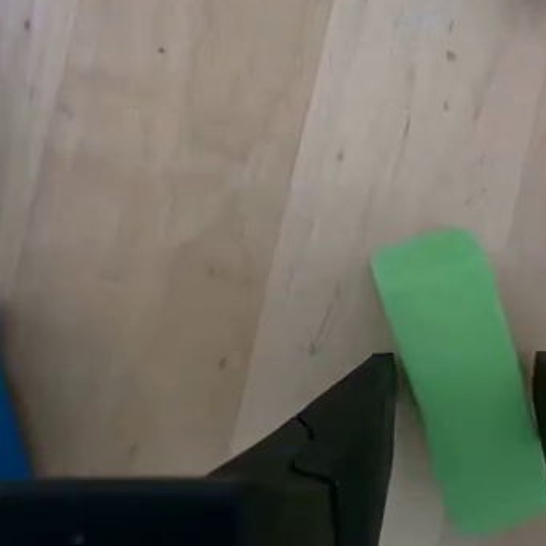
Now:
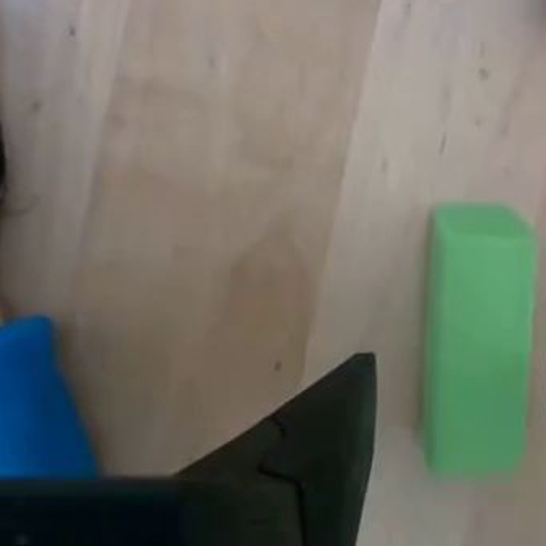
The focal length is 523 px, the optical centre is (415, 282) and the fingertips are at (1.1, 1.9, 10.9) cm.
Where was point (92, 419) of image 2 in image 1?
[29, 414]
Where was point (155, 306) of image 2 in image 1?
[96, 297]
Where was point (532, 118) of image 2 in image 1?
[508, 101]
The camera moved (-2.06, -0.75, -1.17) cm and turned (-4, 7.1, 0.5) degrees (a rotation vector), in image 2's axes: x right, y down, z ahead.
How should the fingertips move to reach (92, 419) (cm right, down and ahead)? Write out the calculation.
In image 1: (29, 414)
Lens distortion: small
With the camera's turn undone = (29, 414) rotated by (4, -7.1, -0.5) degrees = (-73, 392)
Shift in x = -73 - 92 = -165 px
Pixels from centre = -73 - 415 = -488 px
Depth = (focal length * move right - pixels from centre * move ahead) / shift = (523 * (-2.06) - (-488) * (-1.17)) / (-165) = (-1077.38 - 570.96) / (-165) = -1648.34 / (-165) = 10.0 cm
Right of the camera = (x - centre x) * depth / focal length = (92 - 415) * 10.0 / 523 = -6.2 cm
Down from the camera = (y - centre y) * depth / focal length = (419 - 282) * 10.0 / 523 = 2.6 cm
From the fingertips = (right, down, depth) - fingertips = (-6.2, 2.6, 10.0) - (1.1, 1.9, 10.9) = (-7.3, 0.7, -0.9) cm
Between the fingers? no
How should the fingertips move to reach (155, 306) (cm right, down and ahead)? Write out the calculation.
In image 1: (96, 297)
Lens distortion: small
With the camera's turn undone = (96, 297) rotated by (4, -7.1, -0.5) degrees = (-1, 263)
Shift in x = -1 - 155 = -156 px
Pixels from centre = -1 - 415 = -416 px
Depth = (focal length * move right - pixels from centre * move ahead) / shift = (523 * (-2.06) - (-416) * (-1.17)) / (-156) = (-1077.38 - 486.72) / (-156) = -1564.1 / (-156) = 10.0 cm
Right of the camera = (x - centre x) * depth / focal length = (155 - 415) * 10.0 / 523 = -5.0 cm
Down from the camera = (y - centre y) * depth / focal length = (306 - 282) * 10.0 / 523 = 0.5 cm
From the fingertips = (right, down, depth) - fingertips = (-5.0, 0.5, 10.0) - (1.1, 1.9, 10.9) = (-6.1, -1.4, -0.9) cm
Between the fingers? no
